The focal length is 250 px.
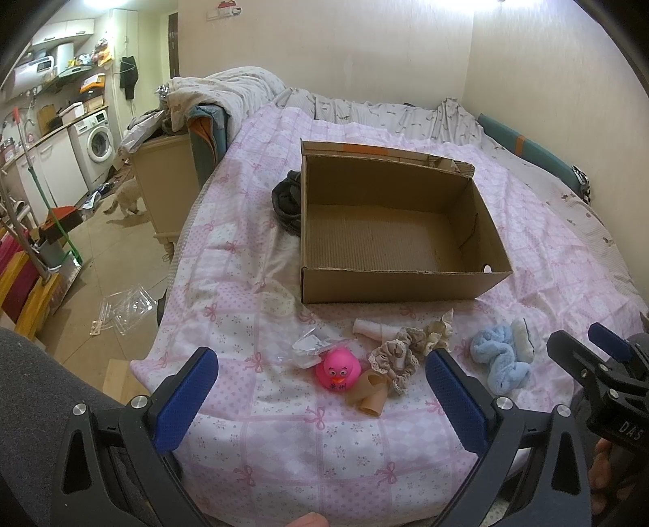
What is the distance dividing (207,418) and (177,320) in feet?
0.55

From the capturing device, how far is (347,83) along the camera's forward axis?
4.334ft

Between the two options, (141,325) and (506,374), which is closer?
(506,374)

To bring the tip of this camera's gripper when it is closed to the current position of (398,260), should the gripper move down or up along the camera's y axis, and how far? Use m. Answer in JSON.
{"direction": "up", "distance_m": 0.060}

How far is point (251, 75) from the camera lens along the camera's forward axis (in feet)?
2.97

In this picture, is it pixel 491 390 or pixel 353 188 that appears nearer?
pixel 491 390

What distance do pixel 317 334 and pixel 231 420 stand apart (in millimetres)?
136

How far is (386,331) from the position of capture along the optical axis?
0.26m

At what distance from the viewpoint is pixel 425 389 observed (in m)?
0.24

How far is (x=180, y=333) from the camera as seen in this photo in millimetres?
276

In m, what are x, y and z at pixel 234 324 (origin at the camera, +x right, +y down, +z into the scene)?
(-0.103, 0.057, 0.280)

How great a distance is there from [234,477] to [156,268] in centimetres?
112.1

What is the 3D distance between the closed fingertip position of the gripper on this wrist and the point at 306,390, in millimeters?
129

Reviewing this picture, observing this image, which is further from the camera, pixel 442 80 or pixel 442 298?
pixel 442 80

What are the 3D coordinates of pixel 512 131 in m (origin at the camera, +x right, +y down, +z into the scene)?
(1.112, -0.841, 0.949)

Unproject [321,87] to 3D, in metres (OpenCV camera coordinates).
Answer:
(-0.005, -1.274, 1.335)

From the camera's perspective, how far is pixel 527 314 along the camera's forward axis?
30.7cm

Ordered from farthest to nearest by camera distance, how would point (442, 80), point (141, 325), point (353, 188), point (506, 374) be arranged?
point (442, 80), point (141, 325), point (353, 188), point (506, 374)

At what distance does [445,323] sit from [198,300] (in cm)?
31.7

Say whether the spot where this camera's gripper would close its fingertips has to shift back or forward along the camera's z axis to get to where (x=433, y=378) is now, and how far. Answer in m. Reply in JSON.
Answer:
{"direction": "back", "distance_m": 0.033}

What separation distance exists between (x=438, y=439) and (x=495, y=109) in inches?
73.30

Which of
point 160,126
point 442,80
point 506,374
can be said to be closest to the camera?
point 506,374

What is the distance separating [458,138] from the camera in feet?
3.54

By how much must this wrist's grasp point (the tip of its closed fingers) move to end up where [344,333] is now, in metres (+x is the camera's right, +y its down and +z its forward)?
(0.027, 0.033, 0.155)

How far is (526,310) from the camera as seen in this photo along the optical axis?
317 mm

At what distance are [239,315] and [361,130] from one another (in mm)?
855

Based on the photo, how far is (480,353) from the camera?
0.820 ft
